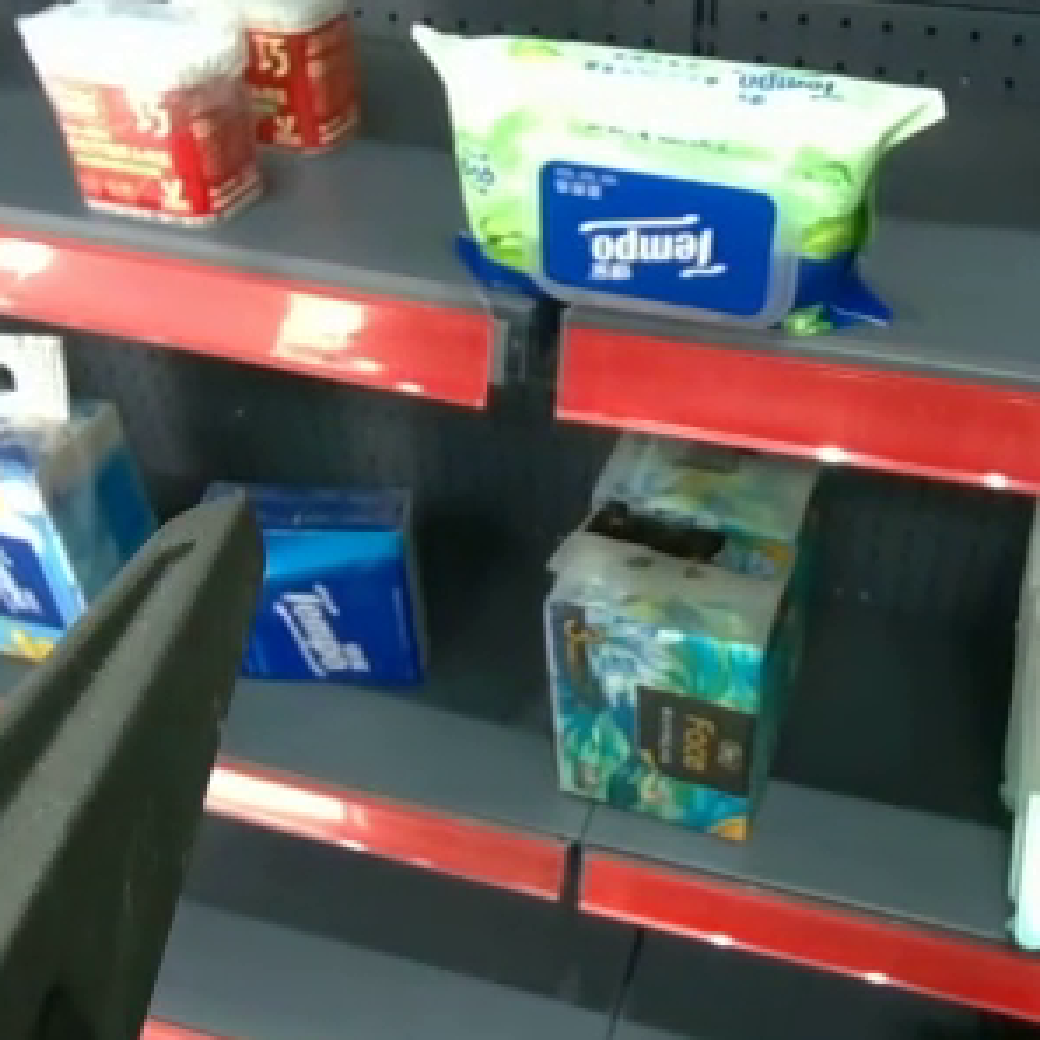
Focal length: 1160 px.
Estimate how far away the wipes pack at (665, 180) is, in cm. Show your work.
True size ~ 9.8 cm
Endpoints: (649, 313), (681, 56)
Size in the image = sqrt((681 - 649)**2 + (313 - 56)**2) = 259 px
Distance from the camera = focal length * true size / size in the image = 1160 * 9.8 / 259 = 43.9 cm
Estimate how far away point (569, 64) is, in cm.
43.7
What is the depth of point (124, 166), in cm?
53.4
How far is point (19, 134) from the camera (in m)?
0.618
